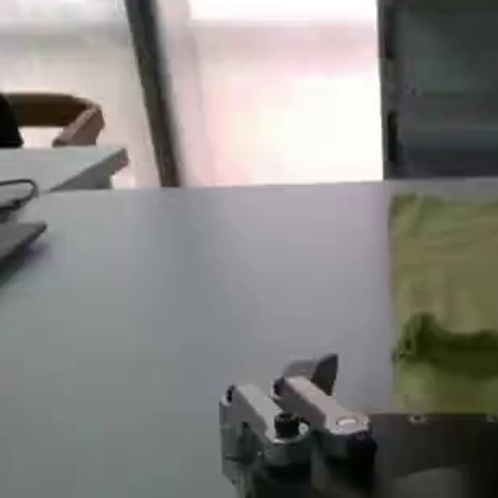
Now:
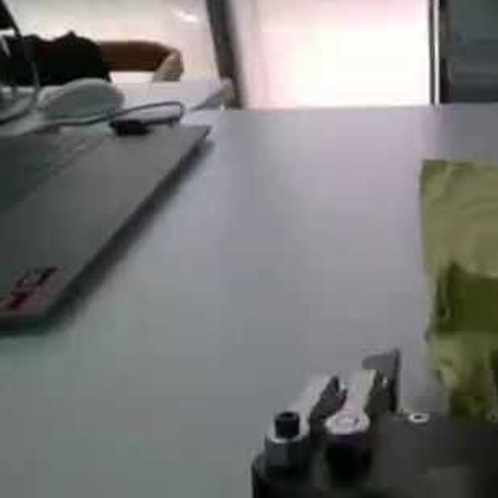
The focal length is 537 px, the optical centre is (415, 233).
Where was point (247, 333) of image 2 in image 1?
out of view
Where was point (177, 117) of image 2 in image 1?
[18, 203]
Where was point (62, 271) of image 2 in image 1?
out of view
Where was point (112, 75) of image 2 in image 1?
[20, 131]
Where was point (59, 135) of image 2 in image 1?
out of view
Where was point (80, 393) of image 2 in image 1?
out of view
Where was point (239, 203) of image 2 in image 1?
[21, 375]
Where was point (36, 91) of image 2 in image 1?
out of view
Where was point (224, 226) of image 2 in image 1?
out of view
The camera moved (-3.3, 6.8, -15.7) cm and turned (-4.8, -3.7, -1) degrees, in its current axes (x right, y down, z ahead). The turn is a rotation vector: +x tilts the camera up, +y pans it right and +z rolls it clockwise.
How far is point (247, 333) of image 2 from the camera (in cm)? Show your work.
Same point in image 1: out of view, so can't triangulate
Estimated depth ≈ 28.0 cm
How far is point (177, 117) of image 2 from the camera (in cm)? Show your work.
Same point in image 1: (18, 203)
Lens distortion: small
Corrected for the turn = (18, 203) rotated by (4.8, 3.7, 1) degrees = (67, 153)
Parallax in x = 67 − 177 = -110 px
Pixels from centre = 67 − 415 = -348 px
Depth = (focal length × move right − pixels from centre × move ahead) ÷ parallax = (537 × (-3.3) − (-348) × (-15.7)) ÷ (-110) = (-1772.1 − 5463.6) ÷ (-110) = -7235.7 ÷ (-110) = 65.8 cm
